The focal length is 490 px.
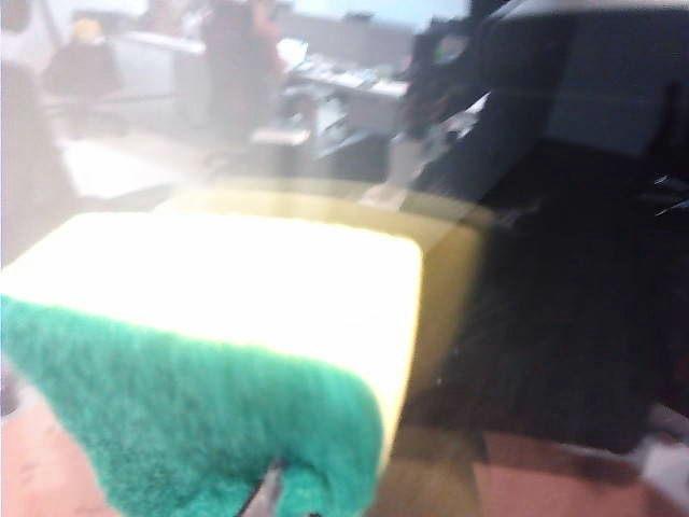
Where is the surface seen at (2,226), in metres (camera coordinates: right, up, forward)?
(-0.366, 0.032, 0.516)

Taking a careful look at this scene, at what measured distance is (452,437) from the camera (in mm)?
623

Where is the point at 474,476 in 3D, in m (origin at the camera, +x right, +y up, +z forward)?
(0.144, -0.257, 0.575)

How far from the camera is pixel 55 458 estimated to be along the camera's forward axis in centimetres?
52.1

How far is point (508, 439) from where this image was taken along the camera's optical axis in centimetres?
63.4

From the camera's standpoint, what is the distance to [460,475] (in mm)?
571

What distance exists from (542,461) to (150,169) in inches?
23.61

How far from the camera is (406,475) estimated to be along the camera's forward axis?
0.557m

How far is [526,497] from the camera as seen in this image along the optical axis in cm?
56.2

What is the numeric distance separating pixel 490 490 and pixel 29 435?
518 millimetres

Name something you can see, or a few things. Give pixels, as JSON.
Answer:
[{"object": "glass", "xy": [560, 280]}, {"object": "sponge", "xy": [216, 324]}]

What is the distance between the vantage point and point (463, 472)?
57.7cm

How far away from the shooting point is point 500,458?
605 millimetres
